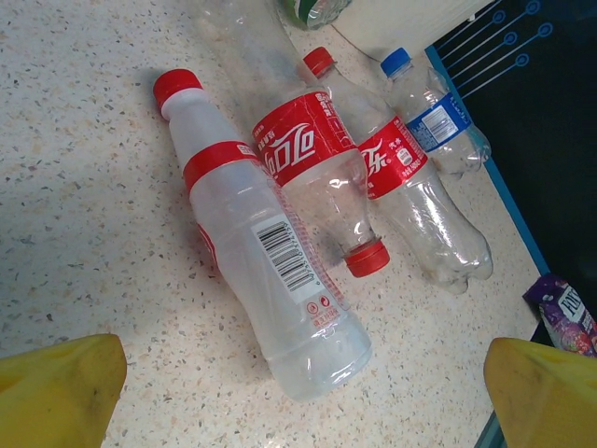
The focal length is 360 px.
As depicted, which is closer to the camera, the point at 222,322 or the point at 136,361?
the point at 136,361

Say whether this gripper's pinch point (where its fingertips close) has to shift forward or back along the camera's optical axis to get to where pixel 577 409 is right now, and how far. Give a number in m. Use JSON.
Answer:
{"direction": "back", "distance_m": 0.029}

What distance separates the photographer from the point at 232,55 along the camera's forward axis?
278 mm

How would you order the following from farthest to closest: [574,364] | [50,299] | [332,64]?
[332,64], [50,299], [574,364]

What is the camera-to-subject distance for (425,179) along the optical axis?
0.973 feet

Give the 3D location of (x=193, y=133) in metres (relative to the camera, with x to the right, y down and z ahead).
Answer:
(-0.060, -0.052, 0.209)

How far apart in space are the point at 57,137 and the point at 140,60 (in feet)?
0.271

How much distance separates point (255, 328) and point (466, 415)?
23.7 centimetres

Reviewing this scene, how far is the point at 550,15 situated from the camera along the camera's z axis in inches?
19.37

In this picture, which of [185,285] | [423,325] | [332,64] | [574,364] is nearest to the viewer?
[574,364]

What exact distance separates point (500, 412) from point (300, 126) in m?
0.188

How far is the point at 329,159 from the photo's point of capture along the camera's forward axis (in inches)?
9.23

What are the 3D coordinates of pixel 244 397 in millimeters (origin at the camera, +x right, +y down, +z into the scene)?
(-30, 98, 205)

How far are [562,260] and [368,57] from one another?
433 millimetres

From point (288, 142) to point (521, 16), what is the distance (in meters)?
0.493

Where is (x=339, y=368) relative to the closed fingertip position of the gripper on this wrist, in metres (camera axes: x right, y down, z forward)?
(0.018, 0.036, 0.082)

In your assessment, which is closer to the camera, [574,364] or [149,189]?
[574,364]

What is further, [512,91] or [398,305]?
[512,91]

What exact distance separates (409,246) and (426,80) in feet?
0.605

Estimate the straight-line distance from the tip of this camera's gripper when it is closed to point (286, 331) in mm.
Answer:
88

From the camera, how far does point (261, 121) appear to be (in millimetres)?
244

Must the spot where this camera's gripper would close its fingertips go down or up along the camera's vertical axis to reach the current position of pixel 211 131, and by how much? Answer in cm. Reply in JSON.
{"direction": "up", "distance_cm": 8.7}

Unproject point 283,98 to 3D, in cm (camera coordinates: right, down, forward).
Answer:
(-1.0, -8.5, 24.8)

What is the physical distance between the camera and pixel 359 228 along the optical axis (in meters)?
0.248

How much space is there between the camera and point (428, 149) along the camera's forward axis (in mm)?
409

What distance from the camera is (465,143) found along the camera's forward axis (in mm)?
391

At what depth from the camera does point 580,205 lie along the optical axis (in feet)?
1.714
